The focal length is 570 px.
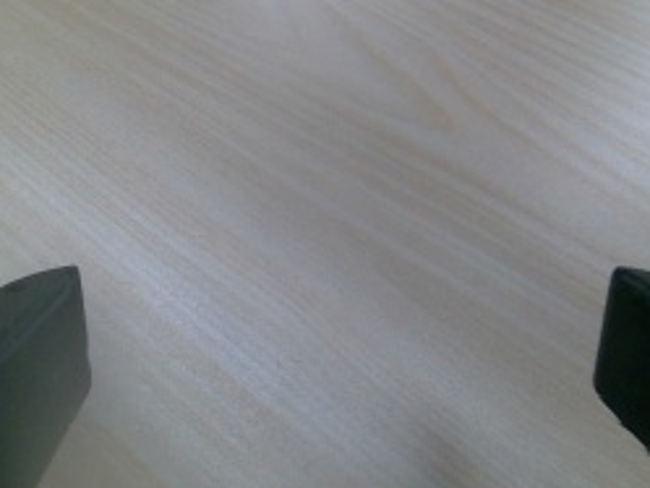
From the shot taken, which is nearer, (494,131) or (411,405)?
(411,405)

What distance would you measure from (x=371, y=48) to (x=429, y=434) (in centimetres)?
12.8

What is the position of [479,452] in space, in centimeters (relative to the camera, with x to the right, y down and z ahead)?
(3.7, 5.0, 13.6)

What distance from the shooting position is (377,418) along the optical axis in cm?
13.7

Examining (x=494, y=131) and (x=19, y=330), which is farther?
(x=494, y=131)

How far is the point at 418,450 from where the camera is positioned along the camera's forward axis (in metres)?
0.135

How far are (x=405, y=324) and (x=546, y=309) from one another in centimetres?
4.0

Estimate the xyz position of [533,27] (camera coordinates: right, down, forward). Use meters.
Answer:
(0.076, -0.079, 0.212)

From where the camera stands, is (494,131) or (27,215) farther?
(494,131)

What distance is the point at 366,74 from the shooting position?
191 millimetres

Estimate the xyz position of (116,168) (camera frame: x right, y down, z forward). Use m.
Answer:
(-0.061, -0.022, 0.162)

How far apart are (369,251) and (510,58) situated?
9.6 cm

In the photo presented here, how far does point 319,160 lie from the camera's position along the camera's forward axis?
0.172 m

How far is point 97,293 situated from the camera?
0.469 feet

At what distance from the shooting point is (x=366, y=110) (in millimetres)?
183

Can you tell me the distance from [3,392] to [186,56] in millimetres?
145

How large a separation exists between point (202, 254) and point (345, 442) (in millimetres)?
61

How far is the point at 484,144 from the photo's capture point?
7.18 inches

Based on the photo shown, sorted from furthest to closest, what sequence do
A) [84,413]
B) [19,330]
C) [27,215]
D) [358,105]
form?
1. [358,105]
2. [27,215]
3. [84,413]
4. [19,330]

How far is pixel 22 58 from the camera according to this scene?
17.7 centimetres

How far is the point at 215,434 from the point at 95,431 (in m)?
0.028

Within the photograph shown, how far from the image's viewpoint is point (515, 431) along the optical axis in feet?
0.458

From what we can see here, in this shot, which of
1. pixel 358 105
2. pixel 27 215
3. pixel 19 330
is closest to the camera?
pixel 19 330
